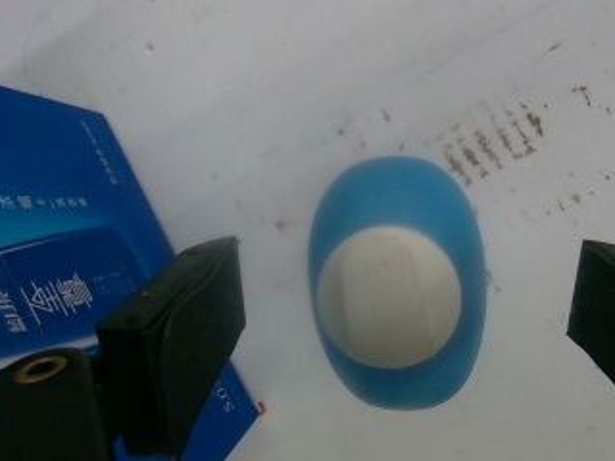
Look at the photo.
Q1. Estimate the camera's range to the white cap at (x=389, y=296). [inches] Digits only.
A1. 3.4

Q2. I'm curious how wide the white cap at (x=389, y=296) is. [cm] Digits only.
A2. 3.1

